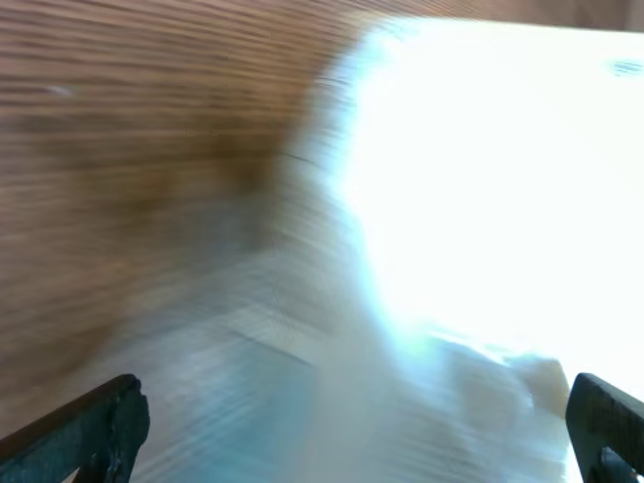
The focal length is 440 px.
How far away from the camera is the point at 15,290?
0.128m

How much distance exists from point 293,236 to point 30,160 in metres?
0.104

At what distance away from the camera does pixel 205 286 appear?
17.3 cm

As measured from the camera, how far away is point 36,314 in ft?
0.437

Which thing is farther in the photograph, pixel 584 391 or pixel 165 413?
pixel 165 413

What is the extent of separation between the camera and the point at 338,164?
211 mm

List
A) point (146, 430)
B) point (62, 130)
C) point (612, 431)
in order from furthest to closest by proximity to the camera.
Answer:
point (62, 130), point (146, 430), point (612, 431)

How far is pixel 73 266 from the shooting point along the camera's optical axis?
0.452 ft

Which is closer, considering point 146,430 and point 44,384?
point 146,430

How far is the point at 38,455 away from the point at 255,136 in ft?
0.430

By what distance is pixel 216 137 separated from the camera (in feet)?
0.536

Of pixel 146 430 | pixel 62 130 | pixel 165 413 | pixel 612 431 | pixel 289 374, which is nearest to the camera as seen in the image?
pixel 612 431

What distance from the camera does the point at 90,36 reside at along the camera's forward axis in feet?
0.421

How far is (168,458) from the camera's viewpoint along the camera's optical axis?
17.6cm

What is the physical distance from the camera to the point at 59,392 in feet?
0.466

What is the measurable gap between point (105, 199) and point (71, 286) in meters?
0.028

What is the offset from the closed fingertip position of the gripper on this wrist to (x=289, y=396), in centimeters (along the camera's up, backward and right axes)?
(-4.4, -12.7, -2.3)

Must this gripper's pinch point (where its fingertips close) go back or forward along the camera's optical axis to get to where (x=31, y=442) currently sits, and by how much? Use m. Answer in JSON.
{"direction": "back", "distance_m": 0.027}

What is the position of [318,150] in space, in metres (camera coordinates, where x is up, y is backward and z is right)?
(0.042, -0.202, -0.001)

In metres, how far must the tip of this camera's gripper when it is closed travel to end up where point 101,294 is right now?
0.094

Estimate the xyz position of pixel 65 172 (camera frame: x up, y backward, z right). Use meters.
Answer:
(0.020, -0.131, -0.073)

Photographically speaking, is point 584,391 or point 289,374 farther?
point 289,374

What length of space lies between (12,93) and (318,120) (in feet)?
0.371

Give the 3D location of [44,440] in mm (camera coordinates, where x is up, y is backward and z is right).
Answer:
(-30, -69, -42)

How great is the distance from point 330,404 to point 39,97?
0.190 metres

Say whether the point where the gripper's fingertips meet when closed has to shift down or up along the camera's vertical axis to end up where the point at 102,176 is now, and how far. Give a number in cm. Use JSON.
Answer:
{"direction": "up", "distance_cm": 5.4}

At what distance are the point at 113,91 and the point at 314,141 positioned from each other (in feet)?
0.285
